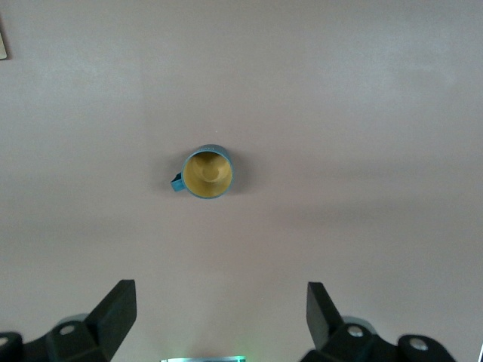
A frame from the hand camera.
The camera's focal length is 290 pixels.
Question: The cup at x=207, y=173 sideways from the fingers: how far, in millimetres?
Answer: I'd say 55 mm to the left.

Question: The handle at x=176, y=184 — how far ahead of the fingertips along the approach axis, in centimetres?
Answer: 32.8 cm along the approach axis.

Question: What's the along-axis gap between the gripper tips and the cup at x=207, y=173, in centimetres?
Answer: Looks like 40.5 cm.

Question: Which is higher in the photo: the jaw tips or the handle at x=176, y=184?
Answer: The handle at x=176, y=184 is higher in the photo.

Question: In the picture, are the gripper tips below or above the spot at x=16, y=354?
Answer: In the picture, the gripper tips are above the spot at x=16, y=354.

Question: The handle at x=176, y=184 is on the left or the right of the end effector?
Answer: Left, judging by the image.

